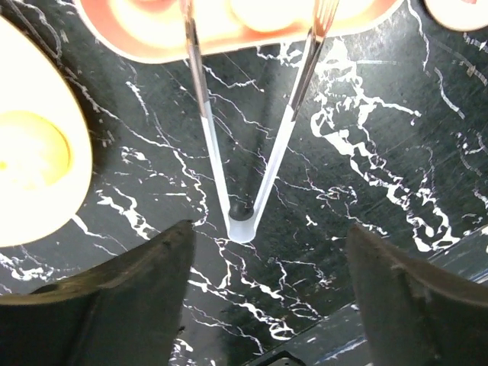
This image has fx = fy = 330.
<question>How far should you strafe to line up with the yellow plate at (12, 83)? A rough figure will do. Use a full sentence.</question>
<answer>Laterally, the yellow plate at (12, 83) lies away from the gripper tips by 18 cm left.</answer>
<question>How far forward is the yellow plate at (12, 83), measured from the fingertips along where the gripper points? A rough figure will do. Use a full sentence.</question>
<answer>Along where the gripper points, the separation between its tips and the yellow plate at (12, 83) is 12 cm.</answer>
